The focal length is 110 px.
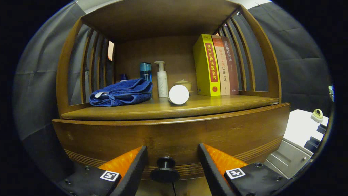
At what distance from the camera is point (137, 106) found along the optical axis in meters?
0.231

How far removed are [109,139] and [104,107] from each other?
0.482 ft

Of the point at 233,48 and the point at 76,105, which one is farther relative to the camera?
the point at 233,48

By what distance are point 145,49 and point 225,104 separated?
1.639ft

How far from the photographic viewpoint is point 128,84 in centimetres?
31.3

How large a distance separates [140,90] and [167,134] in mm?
200

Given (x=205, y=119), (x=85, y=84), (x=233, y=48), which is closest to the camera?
(x=205, y=119)

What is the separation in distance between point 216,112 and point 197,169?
0.379ft

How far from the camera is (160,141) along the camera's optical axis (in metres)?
0.145

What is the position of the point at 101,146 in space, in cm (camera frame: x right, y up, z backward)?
(-12.4, -9.2, -14.3)

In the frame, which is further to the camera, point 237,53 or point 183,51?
point 183,51

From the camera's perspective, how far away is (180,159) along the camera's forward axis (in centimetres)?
14.8

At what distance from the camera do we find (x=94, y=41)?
0.972 feet

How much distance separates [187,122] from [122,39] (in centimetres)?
58.2

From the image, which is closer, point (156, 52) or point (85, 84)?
point (85, 84)

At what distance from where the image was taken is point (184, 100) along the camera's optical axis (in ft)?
0.659

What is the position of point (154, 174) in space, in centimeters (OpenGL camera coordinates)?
(-2.5, -11.2, -10.8)

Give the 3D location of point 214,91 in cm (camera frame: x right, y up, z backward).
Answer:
(13.8, 2.6, -36.4)

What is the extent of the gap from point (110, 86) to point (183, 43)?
0.421 m

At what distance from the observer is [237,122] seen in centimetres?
14.8

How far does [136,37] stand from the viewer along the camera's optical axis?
1.569ft

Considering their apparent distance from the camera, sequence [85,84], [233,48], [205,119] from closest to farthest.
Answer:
[205,119] → [85,84] → [233,48]

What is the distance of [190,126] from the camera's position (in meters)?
0.145
